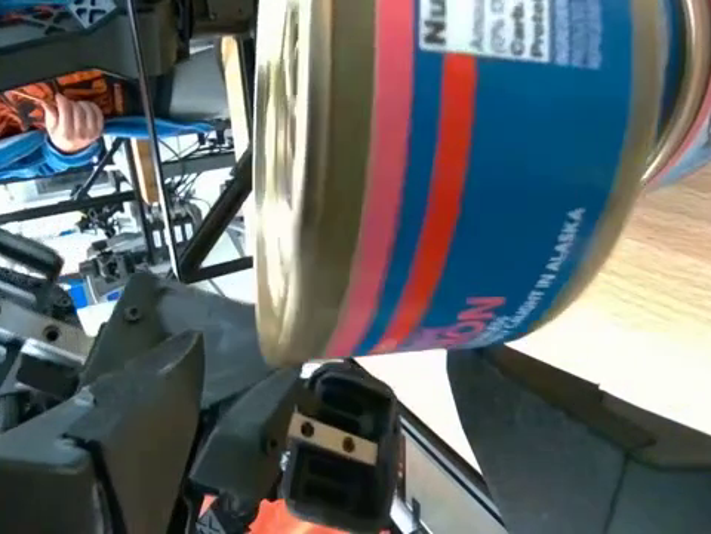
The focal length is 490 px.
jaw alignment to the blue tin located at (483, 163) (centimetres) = right 1.6, then up 4.6
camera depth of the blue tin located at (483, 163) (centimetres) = 6.6
